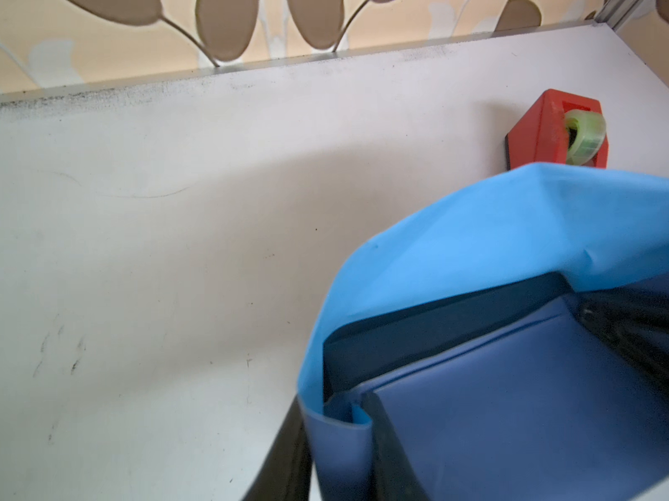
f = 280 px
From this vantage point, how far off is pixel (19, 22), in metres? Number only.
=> 0.277
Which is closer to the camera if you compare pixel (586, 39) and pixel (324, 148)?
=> pixel (324, 148)
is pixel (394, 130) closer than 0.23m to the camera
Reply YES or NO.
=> NO
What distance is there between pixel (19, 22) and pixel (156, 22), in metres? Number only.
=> 0.120
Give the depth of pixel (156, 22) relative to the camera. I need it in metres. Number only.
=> 0.310
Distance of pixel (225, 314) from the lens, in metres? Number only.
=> 0.238
